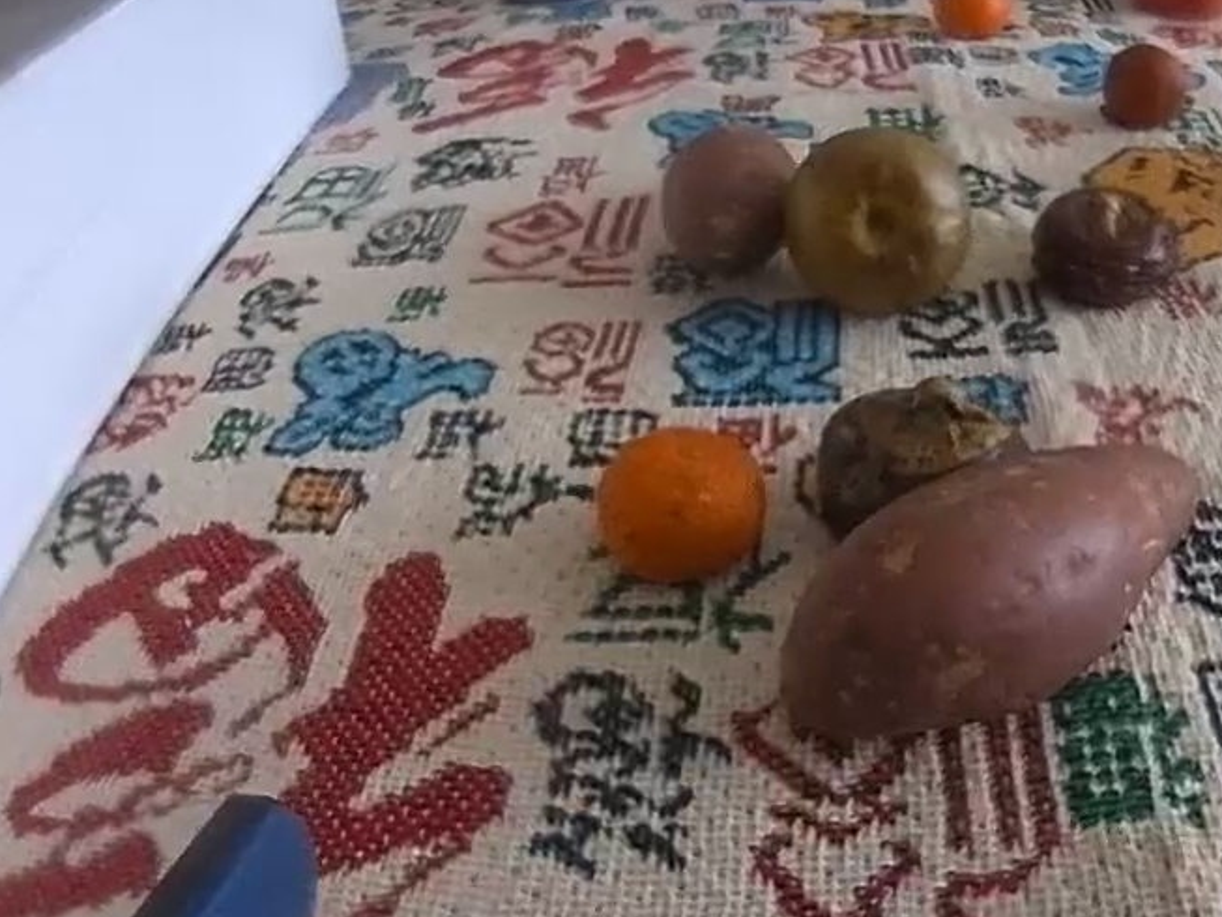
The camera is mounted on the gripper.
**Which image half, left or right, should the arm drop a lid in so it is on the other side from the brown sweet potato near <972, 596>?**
Left.

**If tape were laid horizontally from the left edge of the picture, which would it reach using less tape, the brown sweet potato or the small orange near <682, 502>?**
The small orange.

